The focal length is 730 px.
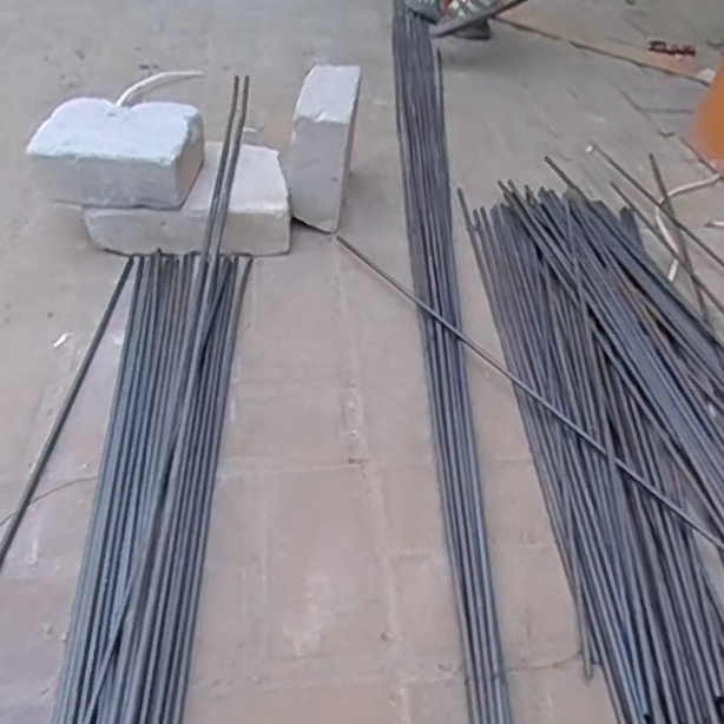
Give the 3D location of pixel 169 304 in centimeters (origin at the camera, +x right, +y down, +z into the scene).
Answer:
(-24.0, -7.1, 90.2)

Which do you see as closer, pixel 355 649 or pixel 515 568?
pixel 355 649

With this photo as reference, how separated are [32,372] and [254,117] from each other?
743mm

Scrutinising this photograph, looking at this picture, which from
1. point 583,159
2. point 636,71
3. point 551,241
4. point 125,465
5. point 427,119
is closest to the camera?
point 125,465

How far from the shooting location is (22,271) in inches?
36.94

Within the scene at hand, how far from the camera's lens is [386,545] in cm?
65.6

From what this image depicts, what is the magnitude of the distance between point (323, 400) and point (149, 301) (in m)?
0.280

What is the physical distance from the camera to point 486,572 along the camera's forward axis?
62.5 centimetres

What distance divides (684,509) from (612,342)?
0.789 ft

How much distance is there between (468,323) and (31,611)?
56.9cm

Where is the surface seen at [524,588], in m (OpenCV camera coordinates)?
(0.140, 0.196, 0.626)

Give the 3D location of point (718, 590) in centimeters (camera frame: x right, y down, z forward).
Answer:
(30.7, 19.6, 62.3)

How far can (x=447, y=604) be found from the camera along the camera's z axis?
614 mm

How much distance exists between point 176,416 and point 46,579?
20.6 cm

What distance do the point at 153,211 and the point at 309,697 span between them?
0.637 meters

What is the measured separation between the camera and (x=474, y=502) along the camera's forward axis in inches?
27.33

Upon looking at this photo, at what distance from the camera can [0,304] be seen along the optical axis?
881 mm

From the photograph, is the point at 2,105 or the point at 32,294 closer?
the point at 32,294

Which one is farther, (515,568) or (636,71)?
(636,71)

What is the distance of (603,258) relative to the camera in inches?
38.65

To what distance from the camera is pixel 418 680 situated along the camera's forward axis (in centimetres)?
56.5

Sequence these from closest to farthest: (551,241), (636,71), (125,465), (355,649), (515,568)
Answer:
(355,649) < (515,568) < (125,465) < (551,241) < (636,71)

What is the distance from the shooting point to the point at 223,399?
0.785 meters
